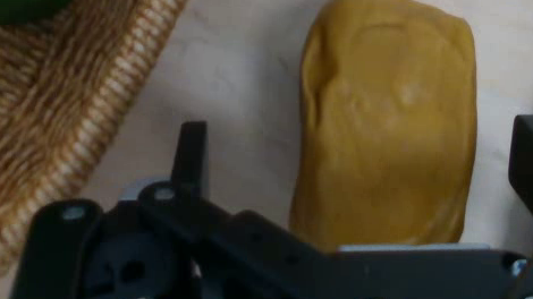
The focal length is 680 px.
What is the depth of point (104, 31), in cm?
23.3
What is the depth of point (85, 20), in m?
0.235
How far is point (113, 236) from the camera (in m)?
0.129
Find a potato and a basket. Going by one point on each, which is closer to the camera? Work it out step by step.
Potato: pixel (389, 67), depth: about 19.9 cm
Basket: pixel (1, 117), depth: about 23.0 cm
Compare the depths: 19.9 < 23.0
Answer: potato
